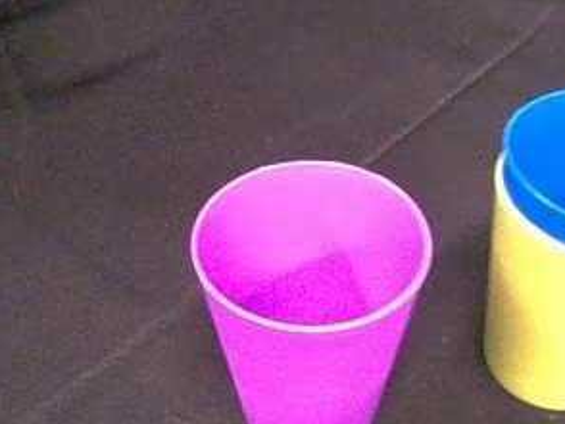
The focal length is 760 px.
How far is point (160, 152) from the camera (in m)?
0.36
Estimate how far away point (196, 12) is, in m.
0.46
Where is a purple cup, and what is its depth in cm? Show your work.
Pixel: (310, 250)
Edge pixels: (246, 421), (343, 163)
Size in pixels = √((343 - 246)² + (421 - 163)²) = 276 px
Physical size ≈ 8.8 cm
Depth = focal length · physical size / size in pixels = 760 · 8.8 / 276 = 24.2 cm
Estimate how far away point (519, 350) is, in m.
0.24
